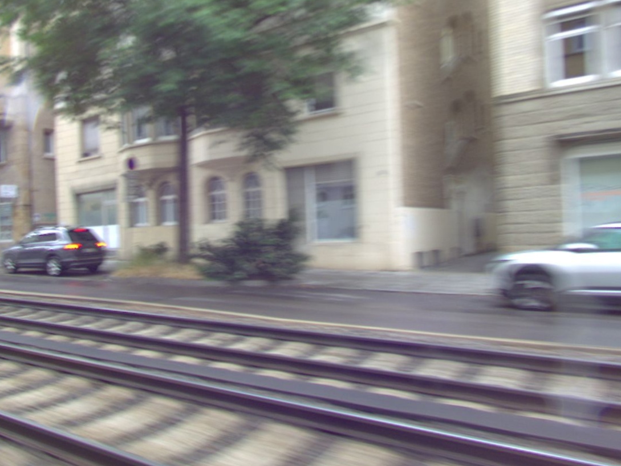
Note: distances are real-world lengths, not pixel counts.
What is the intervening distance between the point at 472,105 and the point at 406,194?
9010 millimetres

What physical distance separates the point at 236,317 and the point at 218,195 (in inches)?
518

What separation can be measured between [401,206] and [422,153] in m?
2.61

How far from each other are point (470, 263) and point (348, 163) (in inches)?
247

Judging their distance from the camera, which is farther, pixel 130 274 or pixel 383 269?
pixel 383 269

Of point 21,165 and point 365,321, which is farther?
point 21,165

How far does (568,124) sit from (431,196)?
223 inches

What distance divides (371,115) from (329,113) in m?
1.37

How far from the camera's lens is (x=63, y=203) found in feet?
82.3

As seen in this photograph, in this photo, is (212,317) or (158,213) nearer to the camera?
(212,317)

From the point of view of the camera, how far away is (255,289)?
1460 cm

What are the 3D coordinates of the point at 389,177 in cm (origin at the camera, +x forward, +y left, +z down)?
(1727, -227, -159)

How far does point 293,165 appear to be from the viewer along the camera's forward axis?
18.9m

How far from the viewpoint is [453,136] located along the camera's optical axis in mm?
23303

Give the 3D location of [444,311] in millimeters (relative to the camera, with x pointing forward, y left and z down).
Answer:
(10828, -2404, 1399)

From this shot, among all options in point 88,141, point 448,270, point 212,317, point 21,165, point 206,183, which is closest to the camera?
point 212,317

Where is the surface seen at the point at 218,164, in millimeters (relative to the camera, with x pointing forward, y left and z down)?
(20088, 3316, -2381)

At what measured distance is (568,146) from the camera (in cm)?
1499

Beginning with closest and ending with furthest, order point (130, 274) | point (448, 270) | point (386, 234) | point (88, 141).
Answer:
point (130, 274) < point (386, 234) < point (448, 270) < point (88, 141)

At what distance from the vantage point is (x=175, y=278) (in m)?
15.5

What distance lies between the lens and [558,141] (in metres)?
15.0

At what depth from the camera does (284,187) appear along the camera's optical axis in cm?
1942

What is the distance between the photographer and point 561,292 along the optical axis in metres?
10.8
